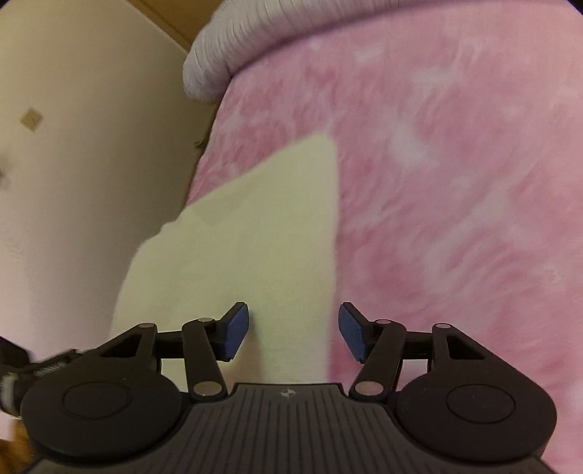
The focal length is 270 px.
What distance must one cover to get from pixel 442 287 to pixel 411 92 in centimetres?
24.6

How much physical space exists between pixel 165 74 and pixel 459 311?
1677mm

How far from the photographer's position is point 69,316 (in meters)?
0.694

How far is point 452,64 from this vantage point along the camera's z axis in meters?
0.258

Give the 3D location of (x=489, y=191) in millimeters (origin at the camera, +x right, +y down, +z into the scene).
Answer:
(176, -51, 193)

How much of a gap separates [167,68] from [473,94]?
5.256 ft

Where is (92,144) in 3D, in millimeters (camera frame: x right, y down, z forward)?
(-837, -435, 840)

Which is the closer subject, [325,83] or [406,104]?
[406,104]

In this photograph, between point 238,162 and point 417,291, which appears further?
point 238,162

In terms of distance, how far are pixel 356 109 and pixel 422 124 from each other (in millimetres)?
95

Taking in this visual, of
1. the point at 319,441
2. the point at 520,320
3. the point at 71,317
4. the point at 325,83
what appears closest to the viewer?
the point at 319,441

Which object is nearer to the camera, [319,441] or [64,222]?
[319,441]

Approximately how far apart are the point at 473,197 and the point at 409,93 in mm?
171

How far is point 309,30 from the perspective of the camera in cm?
43.0

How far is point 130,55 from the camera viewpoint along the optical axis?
3.210ft

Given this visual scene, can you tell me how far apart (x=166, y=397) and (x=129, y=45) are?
1.708 m

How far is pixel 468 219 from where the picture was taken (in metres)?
0.196

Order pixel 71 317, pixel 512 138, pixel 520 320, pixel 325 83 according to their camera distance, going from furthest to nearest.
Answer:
pixel 71 317 > pixel 325 83 > pixel 512 138 > pixel 520 320

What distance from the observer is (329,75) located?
36.8 cm

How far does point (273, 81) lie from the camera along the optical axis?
0.440m

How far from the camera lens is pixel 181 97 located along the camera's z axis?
50.49 inches

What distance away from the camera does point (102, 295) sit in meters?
0.831

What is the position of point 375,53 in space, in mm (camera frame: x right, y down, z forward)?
(133, -315, 340)
